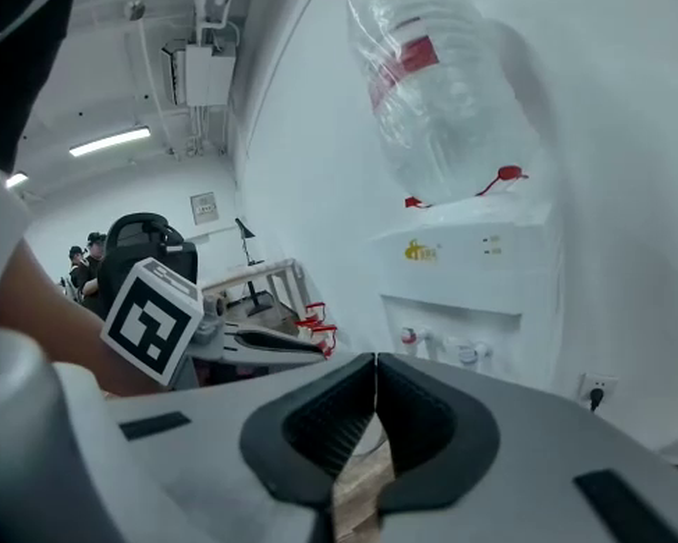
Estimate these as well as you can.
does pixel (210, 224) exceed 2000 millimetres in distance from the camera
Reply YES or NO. YES
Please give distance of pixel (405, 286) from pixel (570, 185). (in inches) 14.4 inches
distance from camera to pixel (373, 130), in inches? 23.4 inches
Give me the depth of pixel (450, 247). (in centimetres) 21.4 centimetres
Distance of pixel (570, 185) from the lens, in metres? 0.218 metres
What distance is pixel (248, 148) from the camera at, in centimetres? 199.5 centimetres
